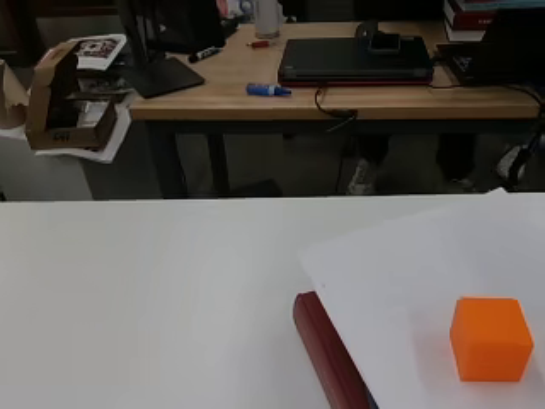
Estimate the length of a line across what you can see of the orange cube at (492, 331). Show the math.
True span: about 5.6 cm
Edges: (492, 297), (492, 380)
Span in the image = 380 - 297 = 83 px
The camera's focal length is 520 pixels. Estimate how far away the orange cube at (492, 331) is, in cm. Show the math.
Depth = focal length * true span / span in the image = 520 * 5.6 / 83 = 35.1 cm
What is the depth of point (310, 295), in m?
0.505
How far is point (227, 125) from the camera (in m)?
1.237
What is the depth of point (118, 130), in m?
1.610
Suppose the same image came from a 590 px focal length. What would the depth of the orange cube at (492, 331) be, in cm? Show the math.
Depth = focal length * true span / span in the image = 590 * 5.6 / 83 = 39.8 cm
